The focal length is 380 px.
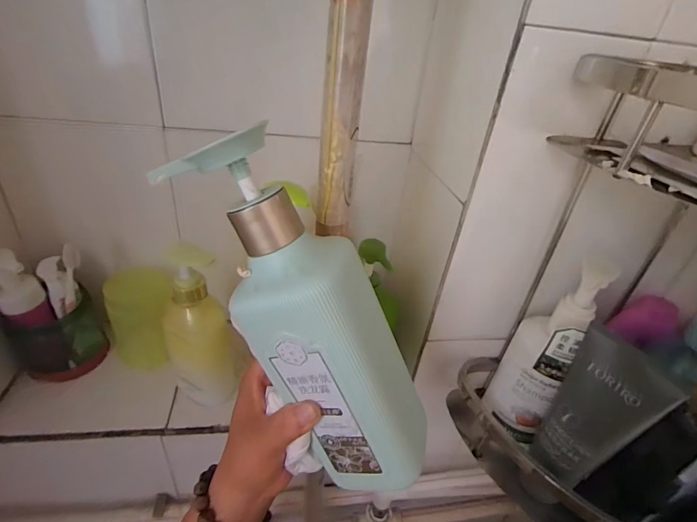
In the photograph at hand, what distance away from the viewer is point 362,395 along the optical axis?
0.234m

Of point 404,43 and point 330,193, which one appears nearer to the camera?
point 330,193

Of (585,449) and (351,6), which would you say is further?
(585,449)

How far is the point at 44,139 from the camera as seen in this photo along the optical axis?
519 millimetres

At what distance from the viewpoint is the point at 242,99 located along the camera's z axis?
17.63 inches

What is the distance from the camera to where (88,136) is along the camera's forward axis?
60.0 cm

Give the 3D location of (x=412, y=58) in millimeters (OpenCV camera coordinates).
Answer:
(74, -238, 450)

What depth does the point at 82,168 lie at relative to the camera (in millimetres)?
597

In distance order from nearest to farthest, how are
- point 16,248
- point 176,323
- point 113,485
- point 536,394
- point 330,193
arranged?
1. point 330,193
2. point 536,394
3. point 176,323
4. point 16,248
5. point 113,485

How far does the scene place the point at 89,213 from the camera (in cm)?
62.3

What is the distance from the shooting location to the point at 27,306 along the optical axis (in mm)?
467

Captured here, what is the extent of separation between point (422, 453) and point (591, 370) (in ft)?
0.526

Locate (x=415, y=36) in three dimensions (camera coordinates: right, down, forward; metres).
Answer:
(0.076, -0.256, 0.438)

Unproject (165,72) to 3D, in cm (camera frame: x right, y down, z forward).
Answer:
(-20.2, -20.8, 42.1)

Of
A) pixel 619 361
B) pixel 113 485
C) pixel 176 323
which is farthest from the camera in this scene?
pixel 113 485

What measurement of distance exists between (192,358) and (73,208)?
13.19 inches

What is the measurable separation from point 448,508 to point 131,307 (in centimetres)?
54.8

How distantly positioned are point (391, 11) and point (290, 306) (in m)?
0.376

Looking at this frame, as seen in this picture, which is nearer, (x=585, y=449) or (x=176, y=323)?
(x=585, y=449)

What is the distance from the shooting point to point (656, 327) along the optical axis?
39.3 centimetres

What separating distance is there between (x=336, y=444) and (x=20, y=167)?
0.535m

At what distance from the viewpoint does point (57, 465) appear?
50.5 centimetres

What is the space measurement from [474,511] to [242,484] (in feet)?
1.510
